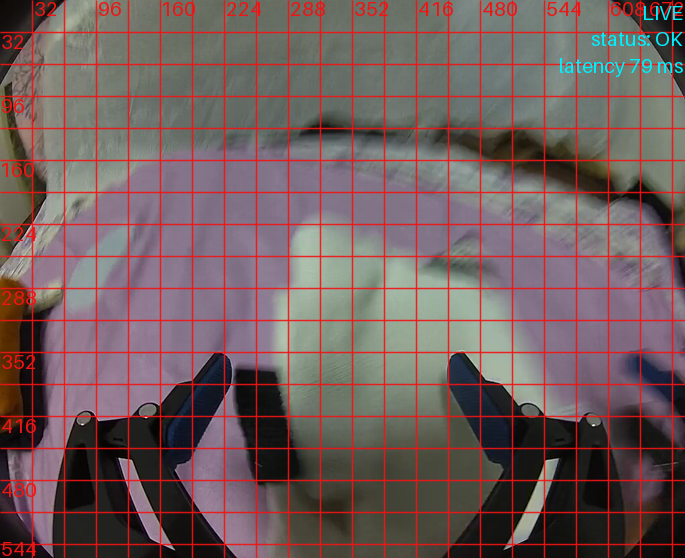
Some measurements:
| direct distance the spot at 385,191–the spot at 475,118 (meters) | 0.32 |
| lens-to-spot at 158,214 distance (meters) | 0.31 |
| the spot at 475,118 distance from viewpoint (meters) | 0.42 |
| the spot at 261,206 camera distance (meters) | 0.31 |
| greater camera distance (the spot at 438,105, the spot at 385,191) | spot at 438,105 |
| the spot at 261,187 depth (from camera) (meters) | 0.34 |
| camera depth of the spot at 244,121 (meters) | 0.48 |
